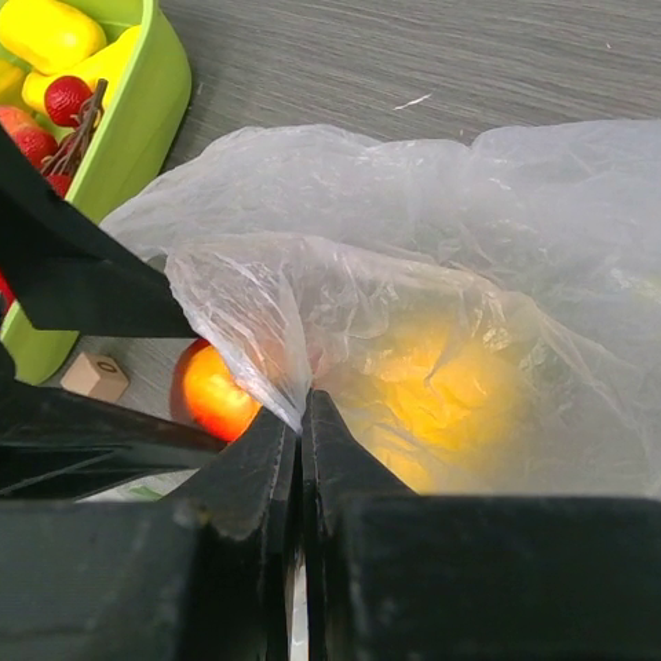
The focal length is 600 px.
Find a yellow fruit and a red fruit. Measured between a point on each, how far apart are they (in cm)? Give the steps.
Yellow fruit: at (46, 30), depth ≈ 50.7 cm
Red fruit: at (65, 95), depth ≈ 45.0 cm
Gap across the image ≈ 8.9 cm
Depth gap = 50.7 − 45.0 = 5.7 cm
Distance = √(gap across the image² + depth gap²) = √(8.9² + 5.7²) = 10.6 cm
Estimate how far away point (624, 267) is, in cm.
24.8
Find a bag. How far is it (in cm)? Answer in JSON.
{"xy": [576, 302], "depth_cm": 24.2}
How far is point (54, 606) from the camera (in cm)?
3.1
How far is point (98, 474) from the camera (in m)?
0.205
